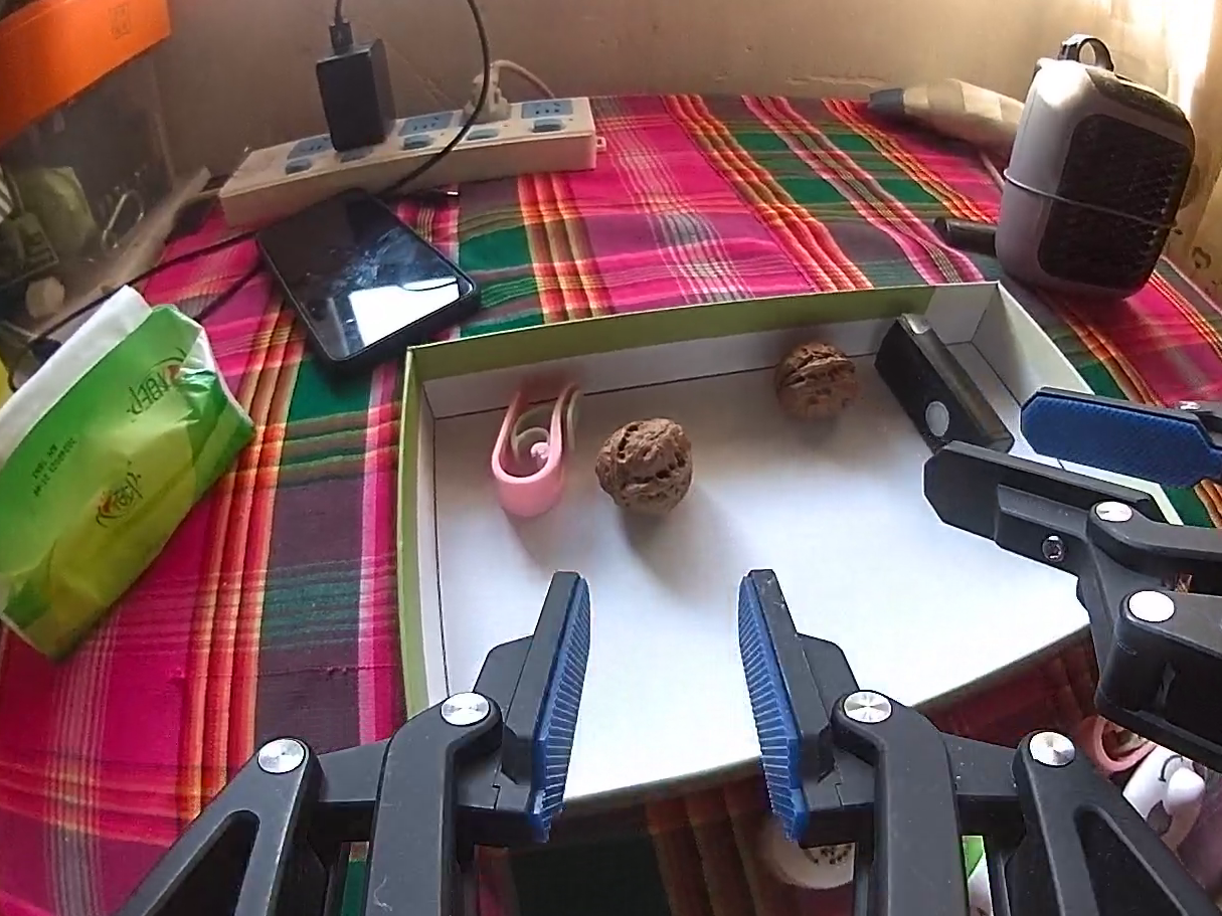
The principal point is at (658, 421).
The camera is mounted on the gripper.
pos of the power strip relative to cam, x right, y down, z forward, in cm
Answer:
(-6.9, -18.3, 34.1)
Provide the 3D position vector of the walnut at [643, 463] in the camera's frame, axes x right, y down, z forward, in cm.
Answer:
(-0.5, 0.9, 17.8)
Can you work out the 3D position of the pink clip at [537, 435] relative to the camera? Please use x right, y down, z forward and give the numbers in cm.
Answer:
(-4.0, 0.1, 19.8)
